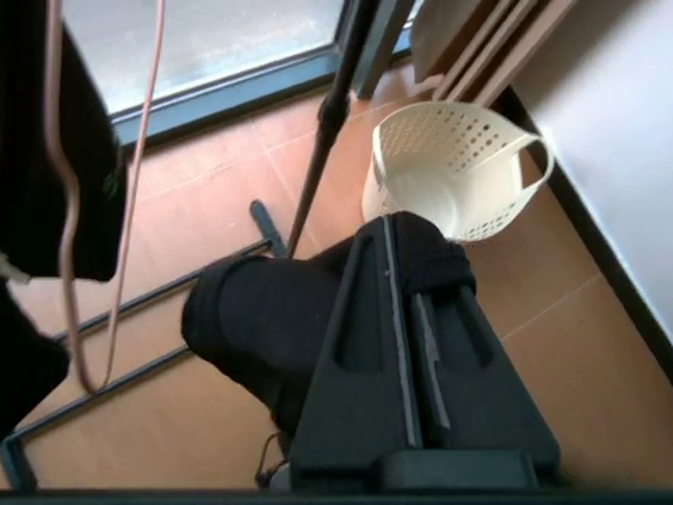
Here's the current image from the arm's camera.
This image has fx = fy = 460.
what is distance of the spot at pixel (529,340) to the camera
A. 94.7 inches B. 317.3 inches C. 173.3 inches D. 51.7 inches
D
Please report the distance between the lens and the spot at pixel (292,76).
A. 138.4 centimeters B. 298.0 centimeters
A
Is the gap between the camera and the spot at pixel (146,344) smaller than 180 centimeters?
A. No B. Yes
B
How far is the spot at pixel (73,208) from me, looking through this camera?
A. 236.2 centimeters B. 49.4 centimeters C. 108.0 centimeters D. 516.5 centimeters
B
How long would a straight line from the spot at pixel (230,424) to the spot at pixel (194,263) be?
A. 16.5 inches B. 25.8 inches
A
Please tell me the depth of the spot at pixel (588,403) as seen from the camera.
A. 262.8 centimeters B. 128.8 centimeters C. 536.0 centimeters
B
